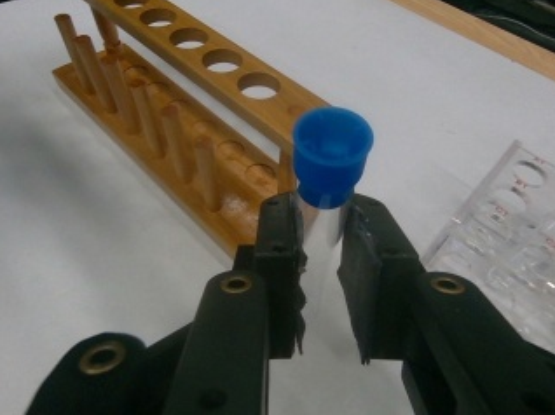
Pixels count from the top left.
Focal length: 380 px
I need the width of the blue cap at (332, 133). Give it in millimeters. 13 millimeters
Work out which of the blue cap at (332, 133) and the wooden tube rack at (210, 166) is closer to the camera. Looks like the blue cap.
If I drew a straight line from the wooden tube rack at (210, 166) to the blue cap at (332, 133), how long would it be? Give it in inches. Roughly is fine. Just about 5 inches.
